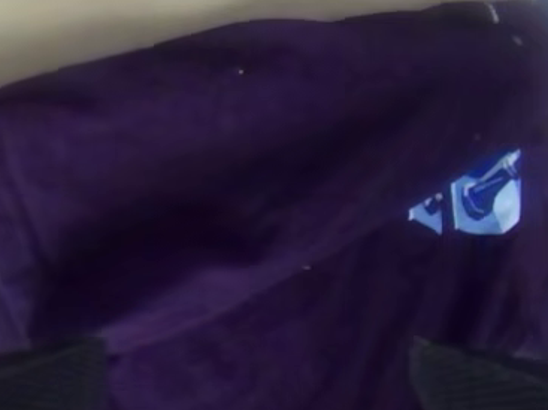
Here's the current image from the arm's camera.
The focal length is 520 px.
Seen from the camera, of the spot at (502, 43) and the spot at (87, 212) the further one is the spot at (502, 43).
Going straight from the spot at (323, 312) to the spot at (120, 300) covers 132 mm.
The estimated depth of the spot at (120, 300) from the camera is 192 mm.
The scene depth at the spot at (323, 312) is 287 mm.
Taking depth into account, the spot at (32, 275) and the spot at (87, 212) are 34 mm apart.
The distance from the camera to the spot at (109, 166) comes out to 203 mm.
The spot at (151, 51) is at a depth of 222 mm.
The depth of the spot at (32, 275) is 185 mm.
